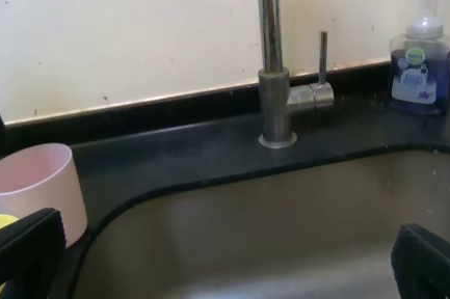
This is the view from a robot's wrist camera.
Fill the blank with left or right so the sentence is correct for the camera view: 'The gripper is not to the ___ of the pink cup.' left
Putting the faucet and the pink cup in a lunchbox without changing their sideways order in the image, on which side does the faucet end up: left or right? right
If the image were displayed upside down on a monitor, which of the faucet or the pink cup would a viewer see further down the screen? the faucet
